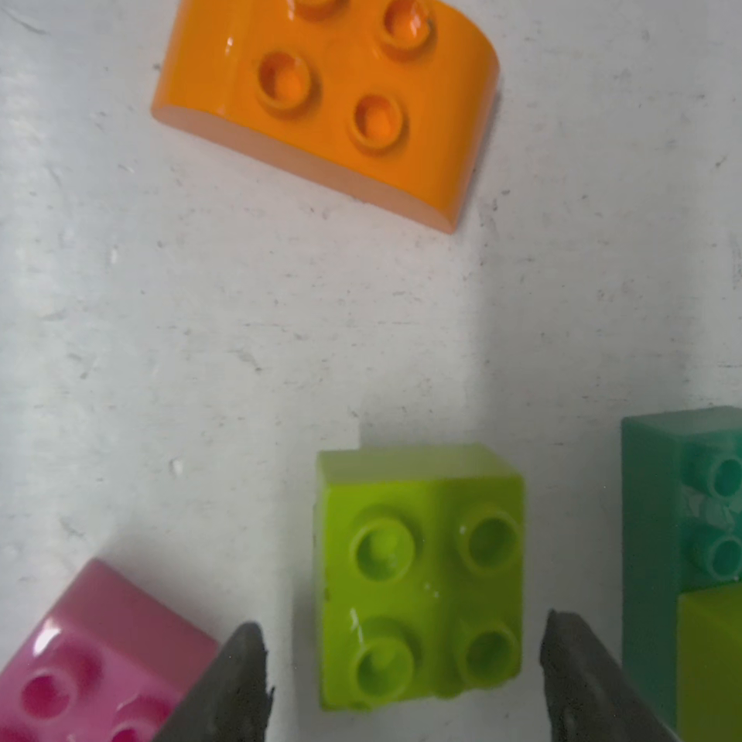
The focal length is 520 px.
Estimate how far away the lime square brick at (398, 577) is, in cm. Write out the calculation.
Real size ≈ 3.5 cm
Endpoints: (321, 578), (523, 576)
Size in the image = √((523 − 321)² + (578 − 576)²) = 202 px
Distance from the camera = focal length × real size ÷ size in the image = 520 × 3.5 ÷ 202 = 9.0 cm
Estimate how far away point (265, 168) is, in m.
0.11
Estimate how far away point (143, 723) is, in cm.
9.1
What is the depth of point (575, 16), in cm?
11.8
